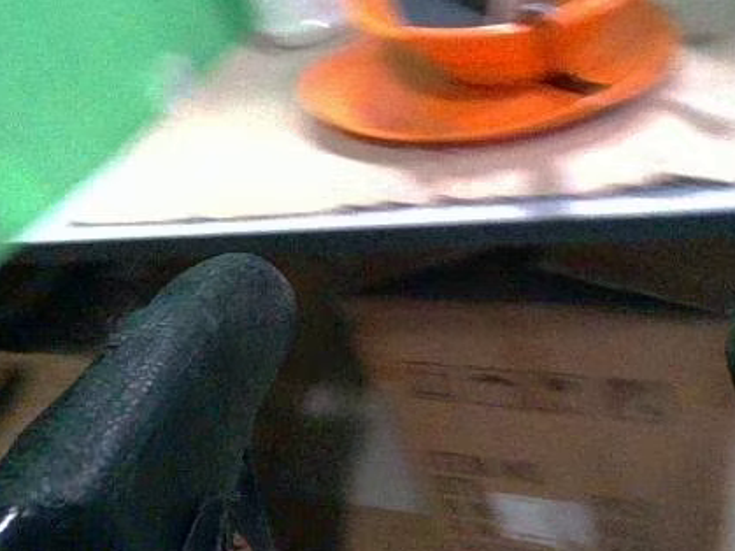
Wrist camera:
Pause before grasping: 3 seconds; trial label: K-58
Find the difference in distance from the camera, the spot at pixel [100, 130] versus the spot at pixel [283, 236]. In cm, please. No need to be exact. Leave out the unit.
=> 11
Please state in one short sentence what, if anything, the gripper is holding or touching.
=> The gripper does not appear to be holding or touching anything.
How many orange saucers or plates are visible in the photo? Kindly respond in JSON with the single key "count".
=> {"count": 1}
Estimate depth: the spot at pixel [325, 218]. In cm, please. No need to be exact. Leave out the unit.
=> 35
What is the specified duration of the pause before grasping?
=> 3 seconds
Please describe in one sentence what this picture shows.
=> The blurry picture shows an orange cup-like vessel on an orange saucer atop a pale table, with a green surface at the upper left, a dark gripper finger in the foreground, and a brown cardboard surface bearing printed markings below the table edge.
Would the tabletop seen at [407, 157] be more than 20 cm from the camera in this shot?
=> Yes
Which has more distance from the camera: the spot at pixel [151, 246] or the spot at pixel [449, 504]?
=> spot at pixel [449, 504]
